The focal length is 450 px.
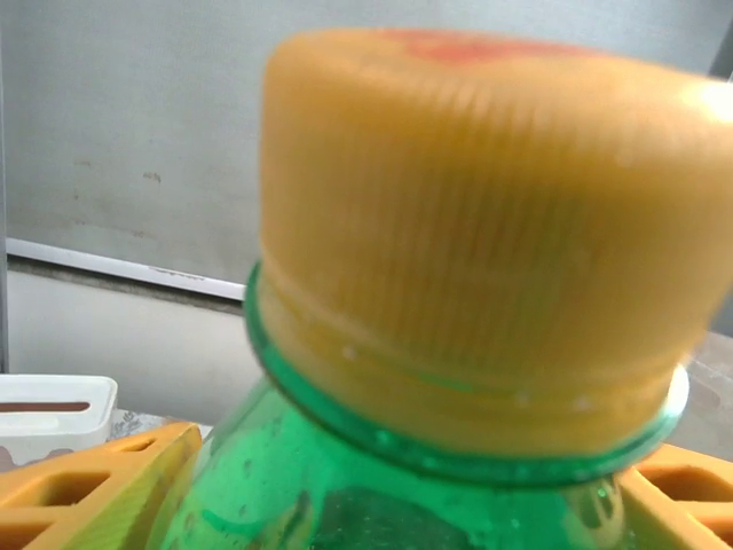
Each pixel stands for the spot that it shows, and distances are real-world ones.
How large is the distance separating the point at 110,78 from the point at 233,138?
197 mm

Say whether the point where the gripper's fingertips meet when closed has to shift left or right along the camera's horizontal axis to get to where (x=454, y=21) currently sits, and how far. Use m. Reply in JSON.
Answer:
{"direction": "right", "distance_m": 0.139}

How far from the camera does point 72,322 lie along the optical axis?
822mm

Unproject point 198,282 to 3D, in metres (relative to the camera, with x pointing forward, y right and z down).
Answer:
(0.774, -0.280, 0.012)

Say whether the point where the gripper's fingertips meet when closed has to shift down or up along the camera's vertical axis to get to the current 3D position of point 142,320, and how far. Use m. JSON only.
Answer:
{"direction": "down", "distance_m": 0.047}

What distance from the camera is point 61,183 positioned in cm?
72.2

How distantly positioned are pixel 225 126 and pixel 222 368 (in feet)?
1.436

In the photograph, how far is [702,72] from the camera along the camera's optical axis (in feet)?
2.313

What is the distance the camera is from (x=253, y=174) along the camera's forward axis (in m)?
0.717

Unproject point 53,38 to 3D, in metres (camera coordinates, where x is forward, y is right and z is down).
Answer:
(0.650, -0.448, -0.344)

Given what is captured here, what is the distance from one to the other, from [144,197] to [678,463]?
31.00 inches

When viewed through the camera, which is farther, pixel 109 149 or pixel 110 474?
pixel 109 149

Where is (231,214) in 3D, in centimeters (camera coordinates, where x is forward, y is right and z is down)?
(73.9, -21.2, -9.9)

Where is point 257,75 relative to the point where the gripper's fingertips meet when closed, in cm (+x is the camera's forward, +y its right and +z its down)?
(57.6, -15.8, -33.4)

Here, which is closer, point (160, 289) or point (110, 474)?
point (110, 474)

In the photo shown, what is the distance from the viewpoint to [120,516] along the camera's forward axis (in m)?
0.064

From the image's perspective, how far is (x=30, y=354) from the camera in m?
0.840

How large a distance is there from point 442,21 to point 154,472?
2.463ft

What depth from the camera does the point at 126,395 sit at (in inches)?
34.09

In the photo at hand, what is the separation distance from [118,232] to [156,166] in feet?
0.437

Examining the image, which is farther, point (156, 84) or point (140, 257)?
point (140, 257)

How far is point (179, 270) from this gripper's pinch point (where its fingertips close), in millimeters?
750

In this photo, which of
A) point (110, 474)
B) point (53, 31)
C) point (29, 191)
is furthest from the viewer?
point (29, 191)

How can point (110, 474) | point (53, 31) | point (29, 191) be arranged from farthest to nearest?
point (29, 191) → point (53, 31) → point (110, 474)

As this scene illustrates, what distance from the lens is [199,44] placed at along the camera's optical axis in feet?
2.151

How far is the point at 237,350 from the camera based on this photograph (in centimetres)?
83.8

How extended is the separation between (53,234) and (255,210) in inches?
13.71
